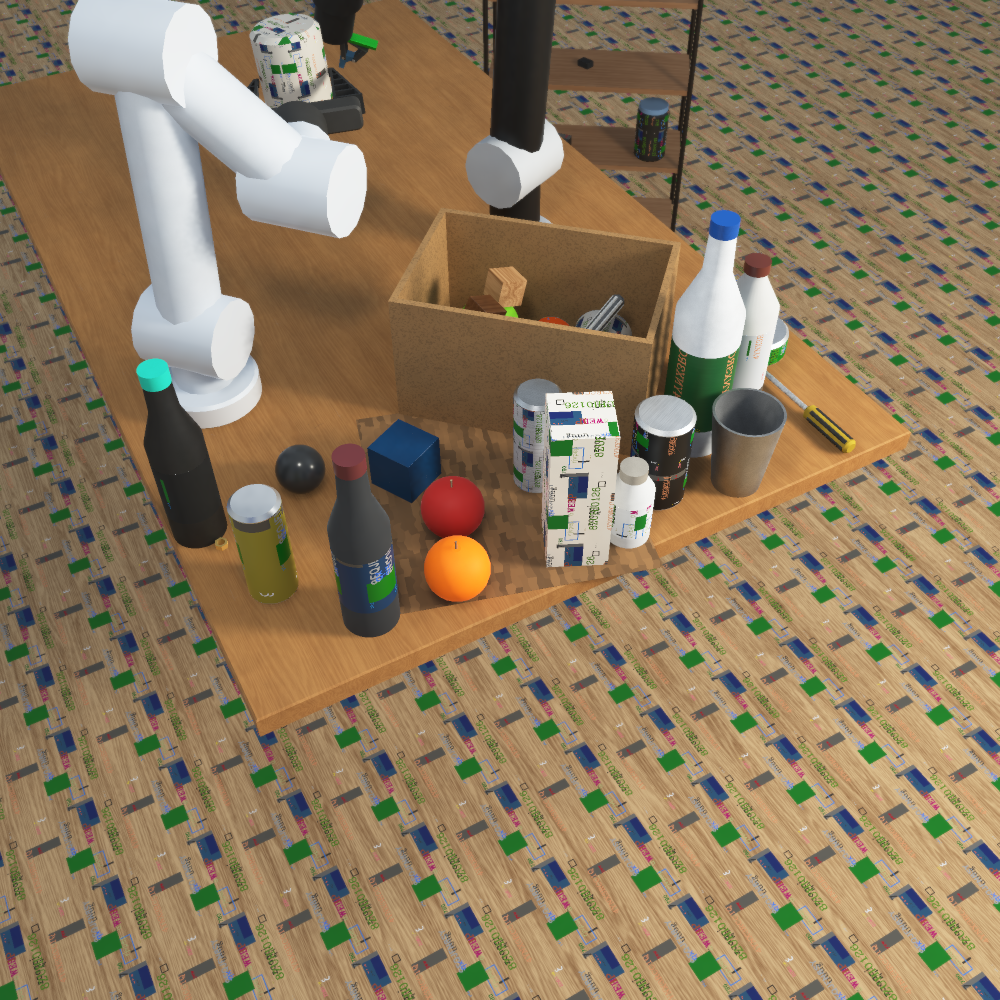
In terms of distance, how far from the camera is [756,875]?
1931 millimetres

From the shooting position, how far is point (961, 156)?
360.0 cm

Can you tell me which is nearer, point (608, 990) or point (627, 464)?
point (627, 464)

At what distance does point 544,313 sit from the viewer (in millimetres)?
1445

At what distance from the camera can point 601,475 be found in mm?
1101

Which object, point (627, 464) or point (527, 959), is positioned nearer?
point (627, 464)

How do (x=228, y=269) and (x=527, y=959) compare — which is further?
(x=527, y=959)

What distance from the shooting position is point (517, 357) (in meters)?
1.257

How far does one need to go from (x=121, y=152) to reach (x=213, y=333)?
0.729 meters

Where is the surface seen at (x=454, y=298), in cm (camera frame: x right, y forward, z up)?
(-6.0, 146.7, 26.6)

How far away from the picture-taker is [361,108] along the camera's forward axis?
4.347 feet

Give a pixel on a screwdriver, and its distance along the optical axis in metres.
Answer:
(819, 420), 1.333 metres

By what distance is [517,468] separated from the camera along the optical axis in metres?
1.258

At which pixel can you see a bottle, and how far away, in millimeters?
[632,504], 1167 millimeters

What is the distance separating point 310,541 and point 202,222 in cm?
36.8

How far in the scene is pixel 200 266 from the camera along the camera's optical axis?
1.239m

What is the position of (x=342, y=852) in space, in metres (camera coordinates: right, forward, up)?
(-0.279, 1.965, -0.624)

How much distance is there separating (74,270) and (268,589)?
71.2cm

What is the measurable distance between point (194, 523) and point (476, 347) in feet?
1.206
